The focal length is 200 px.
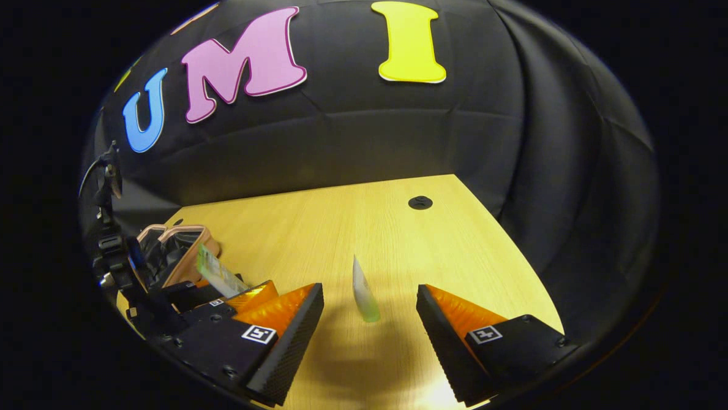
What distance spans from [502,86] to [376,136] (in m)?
0.40

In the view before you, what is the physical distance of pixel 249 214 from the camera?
487mm

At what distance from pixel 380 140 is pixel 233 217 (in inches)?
18.66

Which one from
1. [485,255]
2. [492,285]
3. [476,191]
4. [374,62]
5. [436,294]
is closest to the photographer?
[436,294]

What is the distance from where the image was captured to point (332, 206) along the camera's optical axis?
0.46 metres

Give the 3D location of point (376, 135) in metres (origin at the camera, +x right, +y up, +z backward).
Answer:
(0.028, 0.184, -0.435)

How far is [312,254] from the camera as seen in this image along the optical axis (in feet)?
1.07

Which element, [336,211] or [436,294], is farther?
[336,211]

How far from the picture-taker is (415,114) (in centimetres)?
39.9

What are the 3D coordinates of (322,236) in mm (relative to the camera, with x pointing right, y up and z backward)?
(-79, -69, -367)

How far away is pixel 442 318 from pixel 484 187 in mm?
564

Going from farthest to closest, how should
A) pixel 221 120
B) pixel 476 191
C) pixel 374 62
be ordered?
pixel 476 191 > pixel 221 120 > pixel 374 62

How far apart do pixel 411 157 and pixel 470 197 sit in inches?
7.39

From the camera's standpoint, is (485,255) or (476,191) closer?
(485,255)

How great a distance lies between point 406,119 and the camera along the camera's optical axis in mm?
408

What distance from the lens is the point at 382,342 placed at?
0.564 ft

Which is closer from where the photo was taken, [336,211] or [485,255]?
[485,255]

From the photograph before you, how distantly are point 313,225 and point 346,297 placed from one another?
0.677ft

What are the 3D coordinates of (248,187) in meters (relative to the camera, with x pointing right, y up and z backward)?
(-0.357, 0.060, -0.534)

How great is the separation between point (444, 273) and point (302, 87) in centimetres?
47.7

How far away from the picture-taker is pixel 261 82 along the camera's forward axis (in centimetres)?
31.0

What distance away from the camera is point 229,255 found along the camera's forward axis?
1.111 feet

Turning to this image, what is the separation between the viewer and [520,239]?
1.605 ft
